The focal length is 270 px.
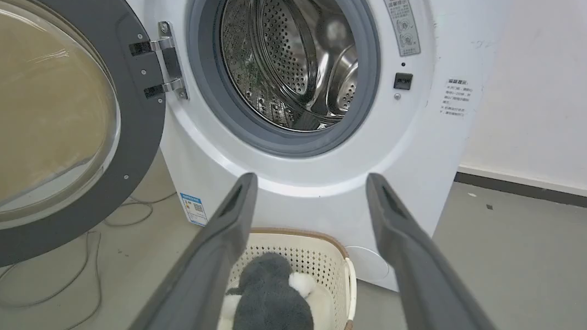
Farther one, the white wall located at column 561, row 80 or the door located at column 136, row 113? white wall
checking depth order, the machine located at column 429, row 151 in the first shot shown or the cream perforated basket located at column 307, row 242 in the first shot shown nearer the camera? machine
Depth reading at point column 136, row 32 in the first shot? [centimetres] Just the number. 43.5
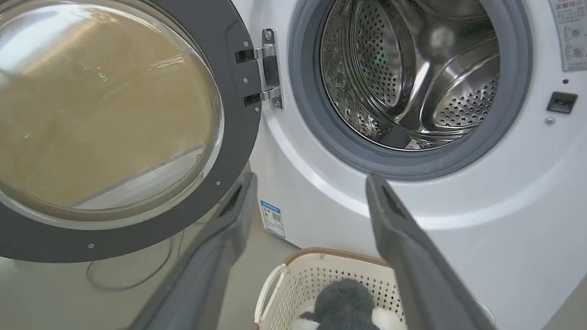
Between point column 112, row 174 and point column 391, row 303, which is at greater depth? point column 391, row 303
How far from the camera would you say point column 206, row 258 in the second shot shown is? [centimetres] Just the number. 7.3
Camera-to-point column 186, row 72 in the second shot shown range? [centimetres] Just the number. 36.7
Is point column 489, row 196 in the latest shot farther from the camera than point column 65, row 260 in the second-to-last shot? no
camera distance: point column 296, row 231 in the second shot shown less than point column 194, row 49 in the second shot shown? no
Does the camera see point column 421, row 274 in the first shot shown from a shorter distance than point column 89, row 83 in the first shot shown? yes
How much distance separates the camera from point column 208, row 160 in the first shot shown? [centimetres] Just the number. 59.1
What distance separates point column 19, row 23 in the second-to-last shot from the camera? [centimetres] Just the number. 31.1
